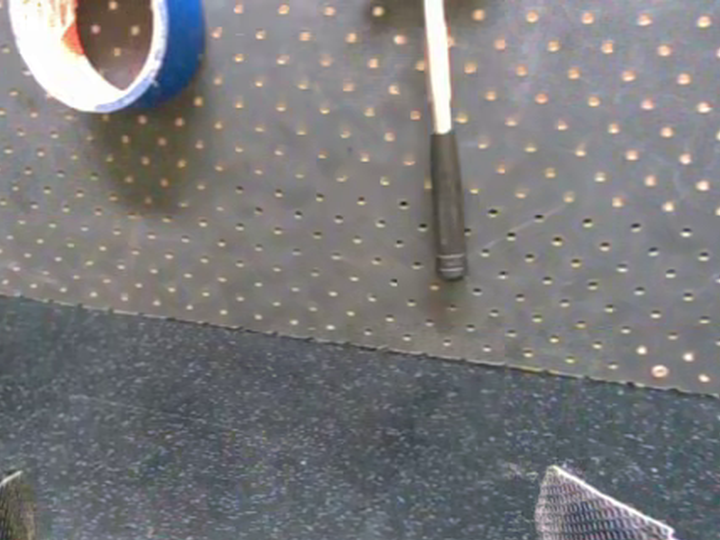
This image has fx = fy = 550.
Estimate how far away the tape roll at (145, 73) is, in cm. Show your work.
Real size ≈ 9.7 cm
Edges: (22, 56), (201, 56)
Size in the image = 201 − 22 = 179 px
Distance from the camera = focal length × real size ÷ size in the image = 550 × 9.7 ÷ 179 = 29.8 cm
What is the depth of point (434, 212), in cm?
31.8
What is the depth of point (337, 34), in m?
0.290
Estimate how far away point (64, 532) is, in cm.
25.7
